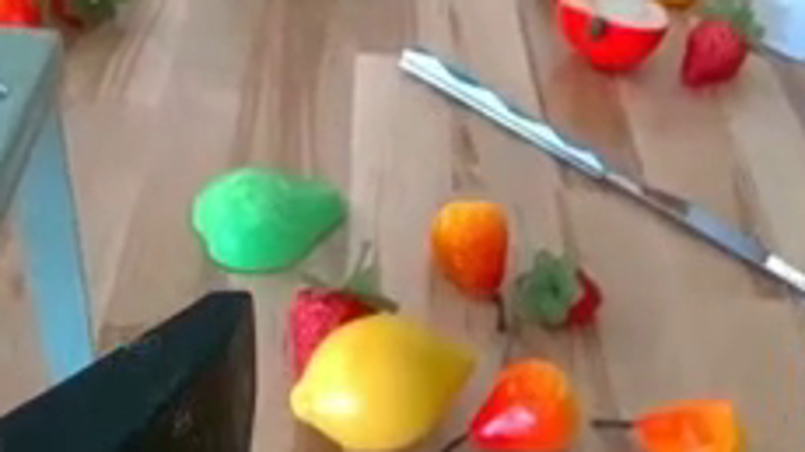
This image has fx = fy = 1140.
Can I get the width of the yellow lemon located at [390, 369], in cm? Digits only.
4.5
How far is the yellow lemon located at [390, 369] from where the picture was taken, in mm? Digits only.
358
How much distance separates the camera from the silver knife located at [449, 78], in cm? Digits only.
54.4
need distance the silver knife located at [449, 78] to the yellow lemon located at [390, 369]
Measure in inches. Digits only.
8.5
